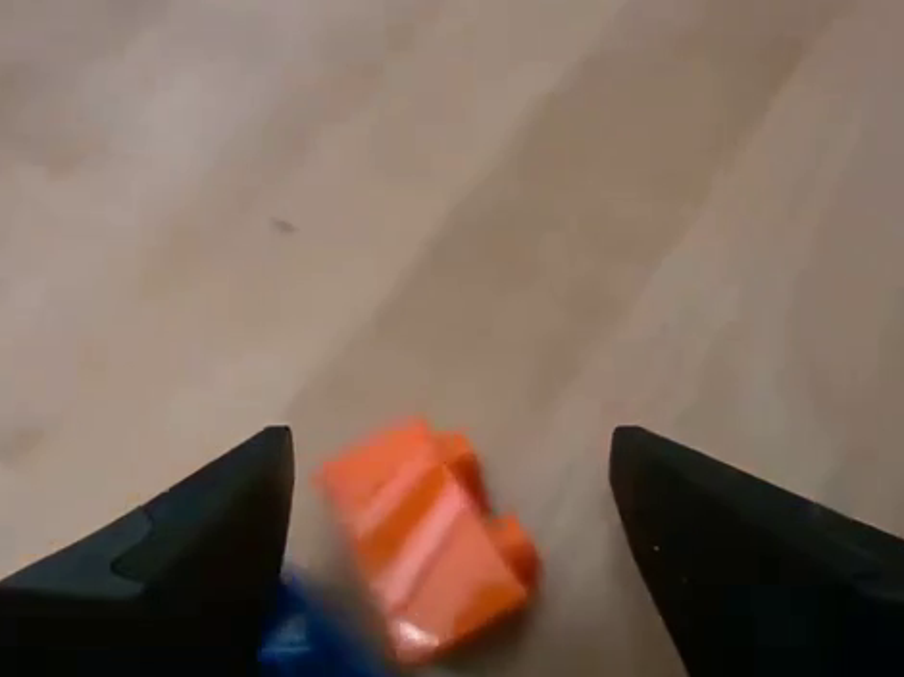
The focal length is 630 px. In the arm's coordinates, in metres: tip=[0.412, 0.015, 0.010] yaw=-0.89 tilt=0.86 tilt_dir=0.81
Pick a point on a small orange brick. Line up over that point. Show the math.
Small orange brick: at (424, 539)
Where the gripper would land: (447, 461)
Error right in the image: about -0.004 m
Error up in the image: about -0.014 m
Image right, in the arm's axes = (cos(yaw), sin(yaw)) = (cos(-0.89), sin(-0.89)) = (0.629, -0.777)
Image up, in the arm's axes = (-sin(yaw), cos(yaw)) = (0.777, 0.629)
Move = error right * image right + error up * image up = -0.004 * (0.629, -0.777) + (-0.014) * (0.777, 0.629) = (-0.013, -0.006) m
Target = tip + move = (0.412, 0.015) + (-0.013, -0.006) = (0.399, 0.009) m
Distance to move = sqrt((-0.013)^2 + (-0.006)^2) = 0.014 m
Lined up already (within 0.02 m)? 0.014 < 0.02, so yes
